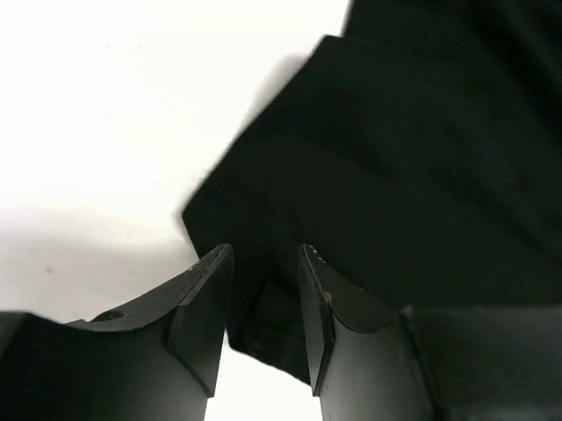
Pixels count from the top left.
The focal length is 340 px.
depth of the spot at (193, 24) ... 18 cm
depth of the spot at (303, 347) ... 19 cm
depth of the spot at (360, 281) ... 19 cm
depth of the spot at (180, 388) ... 8 cm
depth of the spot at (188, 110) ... 18 cm
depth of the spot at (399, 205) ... 20 cm
